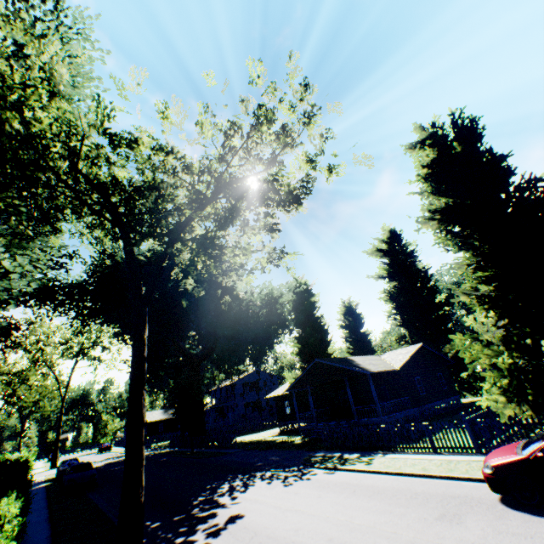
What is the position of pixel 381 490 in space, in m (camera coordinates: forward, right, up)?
(9.66, 3.88, -7.77)

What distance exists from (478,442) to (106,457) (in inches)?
2050

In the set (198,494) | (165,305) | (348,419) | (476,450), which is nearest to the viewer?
(476,450)

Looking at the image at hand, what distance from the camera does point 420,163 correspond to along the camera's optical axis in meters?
14.0

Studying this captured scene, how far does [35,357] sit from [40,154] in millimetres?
51389

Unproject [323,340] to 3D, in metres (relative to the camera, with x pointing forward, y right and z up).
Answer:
(38.00, 7.18, -9.56)

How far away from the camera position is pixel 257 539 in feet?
25.2

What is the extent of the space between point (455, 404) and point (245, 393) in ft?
111

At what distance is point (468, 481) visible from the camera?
361 inches

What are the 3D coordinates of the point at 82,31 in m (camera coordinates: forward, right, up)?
(15.57, -10.83, 13.79)

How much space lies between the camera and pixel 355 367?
23.5 metres

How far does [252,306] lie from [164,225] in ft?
104

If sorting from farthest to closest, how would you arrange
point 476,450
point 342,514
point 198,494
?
point 198,494 > point 476,450 > point 342,514

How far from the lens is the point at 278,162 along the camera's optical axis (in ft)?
28.9

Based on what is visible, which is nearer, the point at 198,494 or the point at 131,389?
the point at 131,389

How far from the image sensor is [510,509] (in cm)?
692

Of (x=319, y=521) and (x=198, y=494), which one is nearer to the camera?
(x=319, y=521)

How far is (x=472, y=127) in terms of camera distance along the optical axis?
1316cm

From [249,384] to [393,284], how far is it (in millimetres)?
32105

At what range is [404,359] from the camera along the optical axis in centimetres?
2648

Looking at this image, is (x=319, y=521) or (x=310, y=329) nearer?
(x=319, y=521)

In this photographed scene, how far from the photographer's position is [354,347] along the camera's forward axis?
139 ft

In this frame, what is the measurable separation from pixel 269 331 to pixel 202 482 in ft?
83.7
